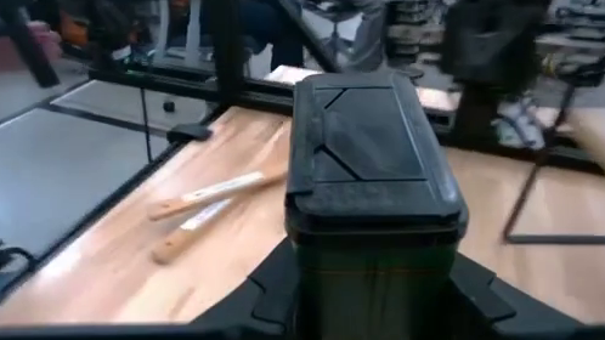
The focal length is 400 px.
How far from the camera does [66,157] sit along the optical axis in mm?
1830

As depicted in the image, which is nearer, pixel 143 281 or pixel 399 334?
pixel 399 334

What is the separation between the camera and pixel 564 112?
30.6 centimetres

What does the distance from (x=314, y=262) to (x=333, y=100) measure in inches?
1.56

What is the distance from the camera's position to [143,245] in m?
0.38

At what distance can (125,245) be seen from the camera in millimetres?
381

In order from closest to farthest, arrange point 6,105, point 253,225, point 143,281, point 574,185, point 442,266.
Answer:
point 442,266 → point 143,281 → point 253,225 → point 574,185 → point 6,105

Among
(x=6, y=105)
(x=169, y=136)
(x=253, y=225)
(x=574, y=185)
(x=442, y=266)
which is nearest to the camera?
(x=442, y=266)

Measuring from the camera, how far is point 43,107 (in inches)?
86.79

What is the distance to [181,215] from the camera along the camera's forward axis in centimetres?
40.9

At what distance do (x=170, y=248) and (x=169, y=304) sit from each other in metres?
0.06

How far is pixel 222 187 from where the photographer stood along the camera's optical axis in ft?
1.40

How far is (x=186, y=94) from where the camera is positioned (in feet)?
2.12

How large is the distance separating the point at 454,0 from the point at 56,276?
15.64 inches

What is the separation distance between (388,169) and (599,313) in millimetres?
357

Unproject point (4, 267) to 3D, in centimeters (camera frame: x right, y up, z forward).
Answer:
(-25.6, -8.4, 34.4)

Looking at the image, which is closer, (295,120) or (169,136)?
(295,120)

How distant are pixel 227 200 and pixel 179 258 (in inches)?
3.19

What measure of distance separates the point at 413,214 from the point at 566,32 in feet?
1.00

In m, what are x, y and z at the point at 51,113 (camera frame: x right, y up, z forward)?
(-1.330, 0.297, 2.153)

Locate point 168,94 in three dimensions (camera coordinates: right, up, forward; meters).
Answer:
(-0.219, 0.124, 0.661)

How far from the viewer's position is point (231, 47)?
0.57 meters
